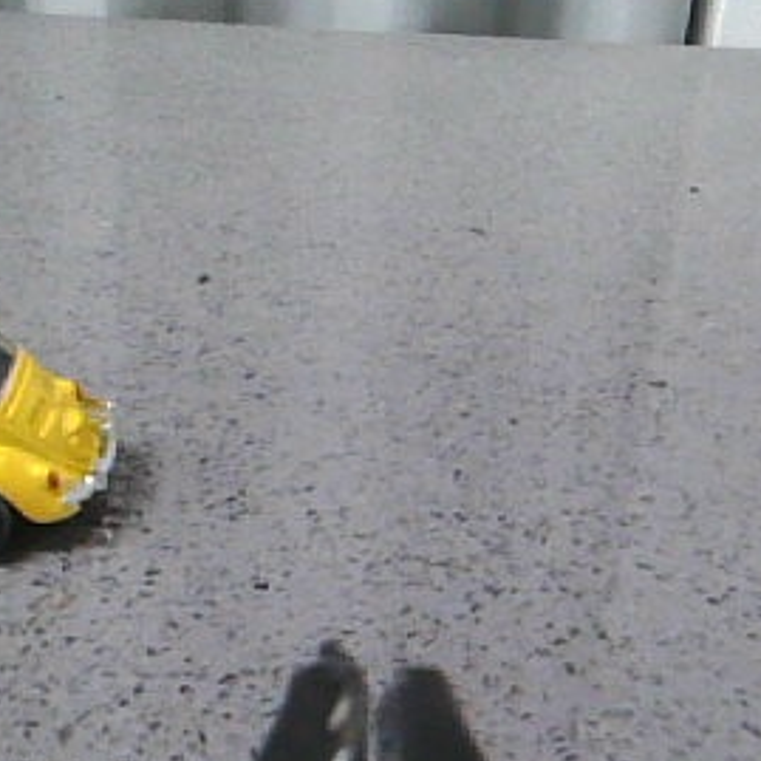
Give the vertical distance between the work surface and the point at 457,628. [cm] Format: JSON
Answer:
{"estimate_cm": 0.0}
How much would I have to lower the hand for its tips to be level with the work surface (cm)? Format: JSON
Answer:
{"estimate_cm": 7.1}
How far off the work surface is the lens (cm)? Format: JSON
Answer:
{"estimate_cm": 15.4}
